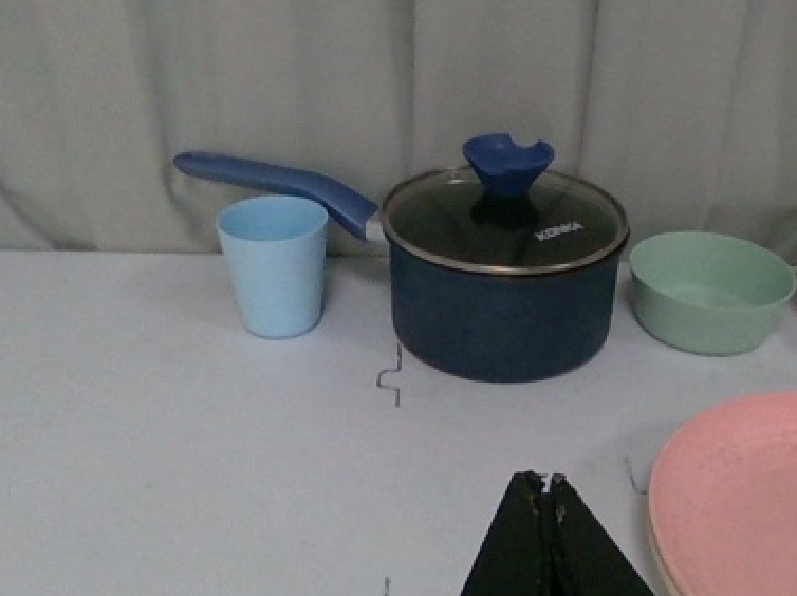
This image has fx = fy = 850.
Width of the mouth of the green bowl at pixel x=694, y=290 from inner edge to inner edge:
4.4 inches
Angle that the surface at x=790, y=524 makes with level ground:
1 deg
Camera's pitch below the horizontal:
31 deg
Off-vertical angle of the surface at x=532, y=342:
6 deg
